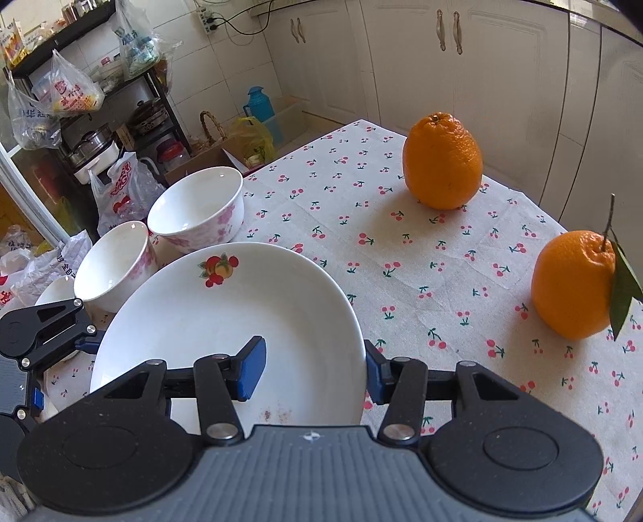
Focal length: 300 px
Okay, point (213, 111) versus point (87, 351): which one's closer to the camera?

It looks like point (87, 351) is nearer.

What depth would a depth sensor at the camera report for point (223, 239) (inches)?

I'd estimate 11.5 inches.

Report the depth value at point (365, 436). (Unit: inches)

I'd estimate 2.1 inches.

How far is point (403, 441) from point (223, 239) (inches)?

My estimate is 10.7 inches.

Need the farther of point (506, 175) and point (403, 441) from the camera.

Point (506, 175), it's more distant.

